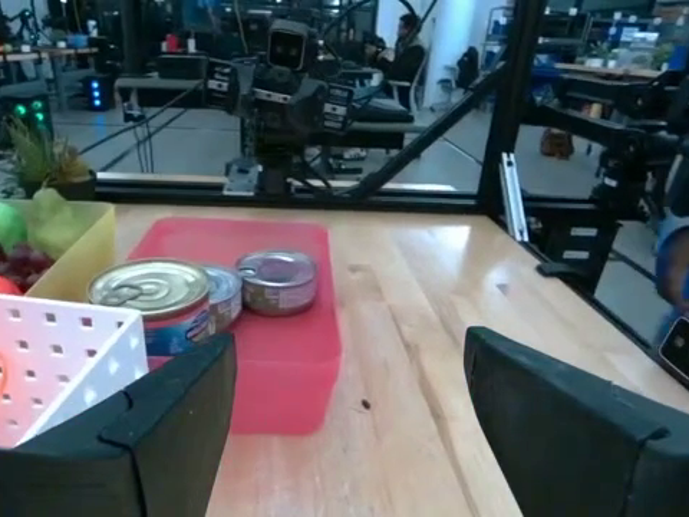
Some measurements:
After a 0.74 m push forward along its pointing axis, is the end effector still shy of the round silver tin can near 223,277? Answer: Nope
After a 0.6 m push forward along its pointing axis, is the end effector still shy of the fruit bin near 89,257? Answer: Nope
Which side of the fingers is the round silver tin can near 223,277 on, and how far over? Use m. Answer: 0.091 m left
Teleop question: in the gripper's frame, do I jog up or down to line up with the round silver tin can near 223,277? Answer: Down
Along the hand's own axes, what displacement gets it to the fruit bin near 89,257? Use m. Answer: 0.231 m left; 0.101 m down; 0.349 m forward
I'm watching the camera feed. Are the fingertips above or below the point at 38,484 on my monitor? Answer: Above
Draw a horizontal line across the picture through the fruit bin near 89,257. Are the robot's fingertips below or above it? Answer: Below
